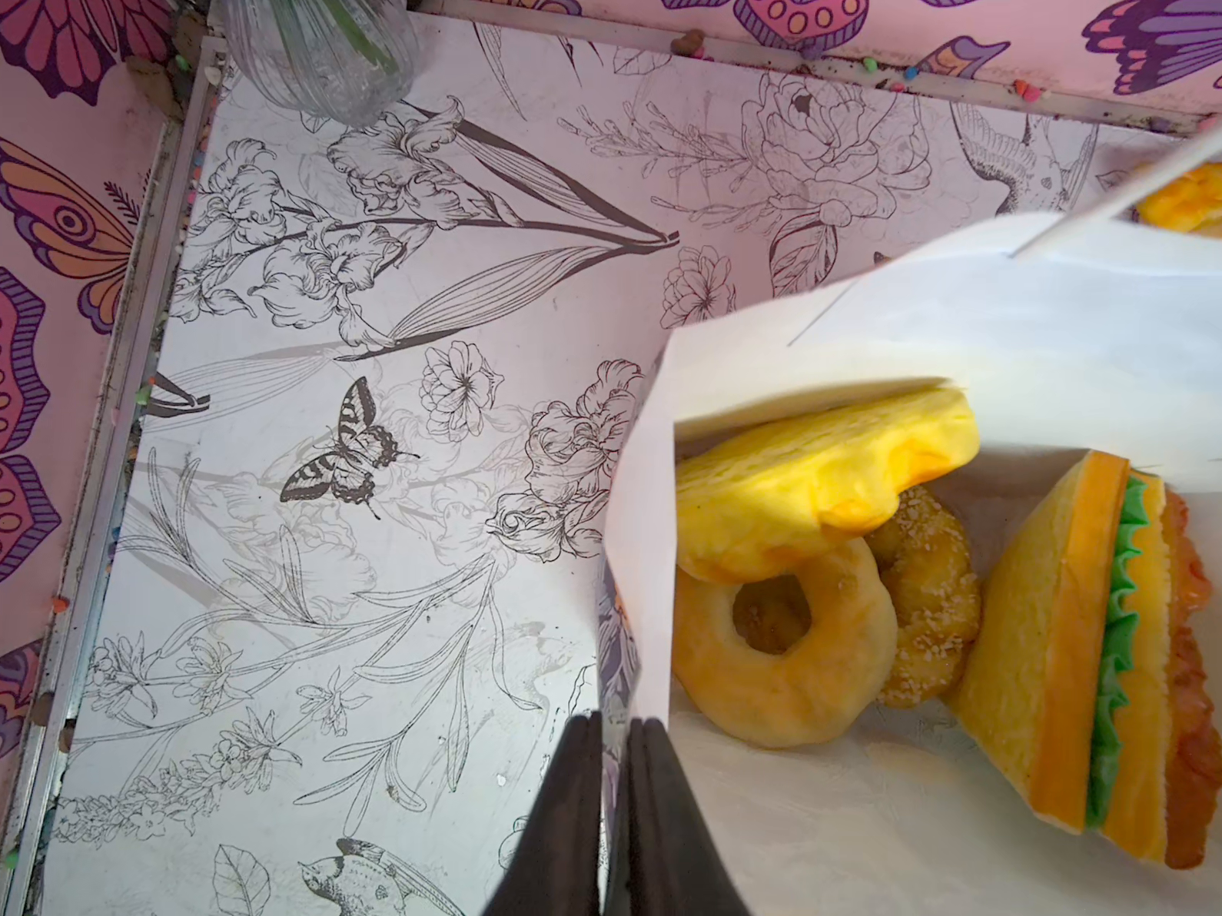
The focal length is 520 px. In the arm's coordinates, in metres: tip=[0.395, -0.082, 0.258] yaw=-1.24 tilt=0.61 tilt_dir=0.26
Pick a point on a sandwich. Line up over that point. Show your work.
Sandwich: at (1080, 699)
Where the gripper would land: (605, 590)
Offset right in the image ≈ 0.169 m
Offset up in the image ≈ -0.020 m
Image right, in the arm's axes = (cos(yaw), sin(yaw)) = (cos(-1.24), sin(-1.24)) = (0.325, -0.946)
Image up, in the arm's axes = (-sin(yaw), cos(yaw)) = (0.946, 0.325)
Move = offset right * image right + offset up * image up = 0.169 * (0.325, -0.946) + (-0.020) * (0.946, 0.325) = (0.036, -0.166) m
Target = tip + move = (0.395, -0.082) + (0.036, -0.166) = (0.431, -0.248) m
Length of the move = sqrt(0.036^2 + (-0.166)^2) = 0.170 m
Lined up already (within 0.02 m)? 0.170 >= 0.02, so no
